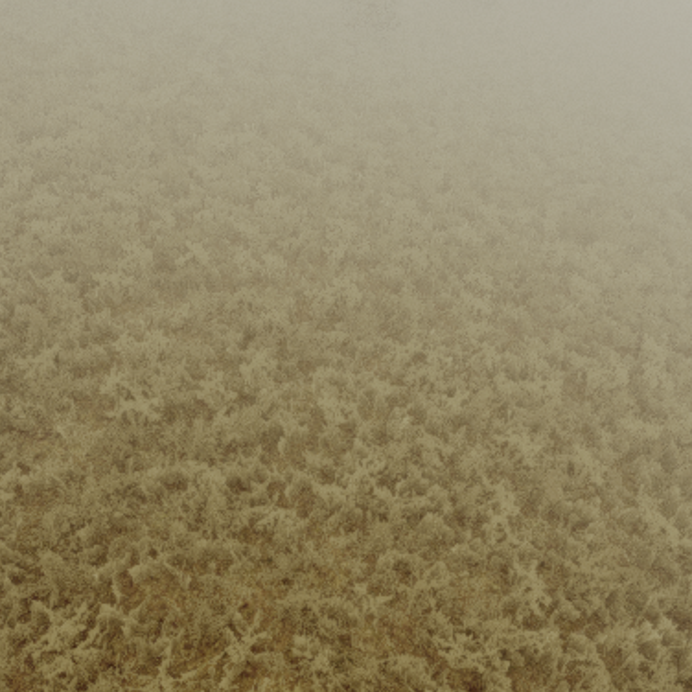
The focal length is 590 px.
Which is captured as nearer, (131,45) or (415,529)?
(415,529)

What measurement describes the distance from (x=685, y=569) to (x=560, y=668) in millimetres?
2333

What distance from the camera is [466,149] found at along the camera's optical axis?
1393 centimetres

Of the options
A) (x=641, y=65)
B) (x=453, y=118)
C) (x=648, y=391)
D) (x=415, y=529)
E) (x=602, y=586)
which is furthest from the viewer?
(x=641, y=65)

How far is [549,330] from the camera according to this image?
389 inches

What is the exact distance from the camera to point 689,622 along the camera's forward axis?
687 cm

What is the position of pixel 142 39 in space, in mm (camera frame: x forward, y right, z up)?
(16007, -5434, 8312)

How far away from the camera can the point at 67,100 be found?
43.1ft

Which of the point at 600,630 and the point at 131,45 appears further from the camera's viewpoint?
the point at 131,45

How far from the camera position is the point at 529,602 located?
661cm

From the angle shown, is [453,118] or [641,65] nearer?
[453,118]

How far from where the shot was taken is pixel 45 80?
13662 mm

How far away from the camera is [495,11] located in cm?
2353

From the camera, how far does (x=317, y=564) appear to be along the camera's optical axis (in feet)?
22.5

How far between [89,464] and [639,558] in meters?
6.91

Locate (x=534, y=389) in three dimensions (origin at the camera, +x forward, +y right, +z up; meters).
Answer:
(8.45, 2.78, -0.62)

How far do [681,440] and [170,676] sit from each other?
731 cm

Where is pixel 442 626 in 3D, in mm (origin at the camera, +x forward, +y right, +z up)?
(6255, 1039, -2930)

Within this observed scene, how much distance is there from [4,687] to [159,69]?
44.3ft

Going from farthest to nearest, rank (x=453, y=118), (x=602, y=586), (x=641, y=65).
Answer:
(x=641, y=65) → (x=453, y=118) → (x=602, y=586)

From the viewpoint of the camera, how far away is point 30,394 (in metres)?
7.49

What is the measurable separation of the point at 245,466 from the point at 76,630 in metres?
2.40

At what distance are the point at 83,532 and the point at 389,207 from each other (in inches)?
322
